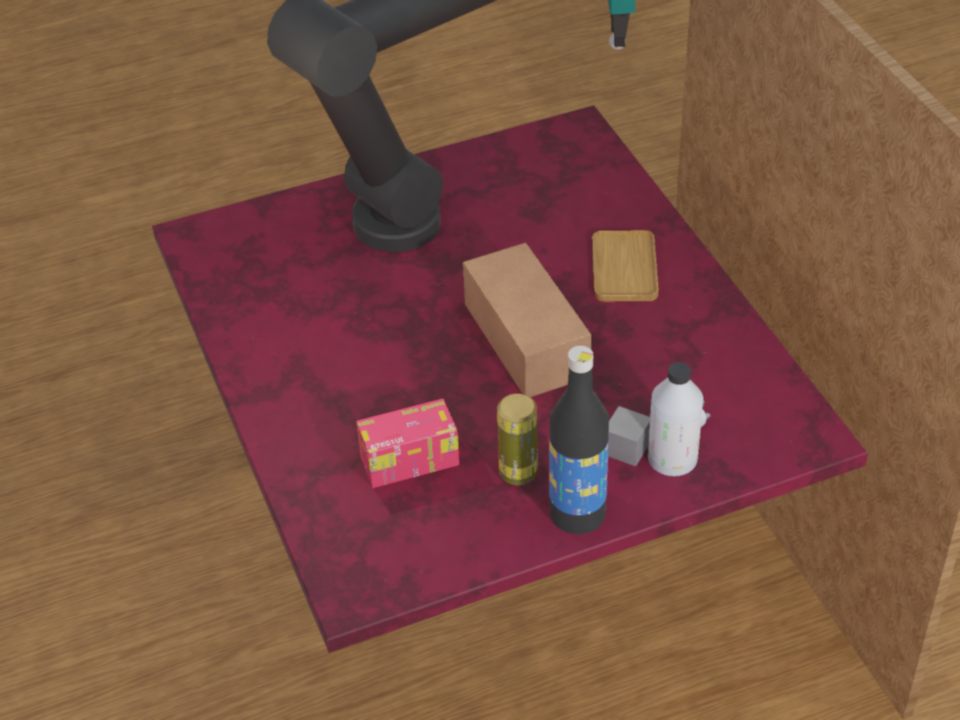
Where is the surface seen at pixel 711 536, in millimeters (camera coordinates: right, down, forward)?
(445, 339, 3192)

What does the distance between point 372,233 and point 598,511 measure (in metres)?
0.667

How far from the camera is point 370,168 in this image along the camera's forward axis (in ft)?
8.325

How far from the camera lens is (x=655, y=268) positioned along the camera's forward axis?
2583 millimetres

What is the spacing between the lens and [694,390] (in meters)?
2.215

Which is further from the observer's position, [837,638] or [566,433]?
[837,638]

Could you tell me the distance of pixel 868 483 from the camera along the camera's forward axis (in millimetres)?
2752

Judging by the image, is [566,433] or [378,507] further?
[378,507]

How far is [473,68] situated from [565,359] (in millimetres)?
2081

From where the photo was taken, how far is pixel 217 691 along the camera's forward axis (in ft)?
9.755

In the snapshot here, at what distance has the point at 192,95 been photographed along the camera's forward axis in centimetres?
427.0

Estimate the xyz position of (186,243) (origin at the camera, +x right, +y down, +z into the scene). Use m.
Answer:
(-0.473, -0.188, 2.675)

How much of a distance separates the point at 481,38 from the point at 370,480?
2.358m

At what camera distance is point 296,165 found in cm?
405.0

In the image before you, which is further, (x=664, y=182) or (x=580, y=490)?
(x=664, y=182)

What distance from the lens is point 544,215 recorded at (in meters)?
2.699

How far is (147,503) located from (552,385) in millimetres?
1193

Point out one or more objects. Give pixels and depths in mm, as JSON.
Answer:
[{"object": "tray", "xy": [624, 266], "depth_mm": 2601}]
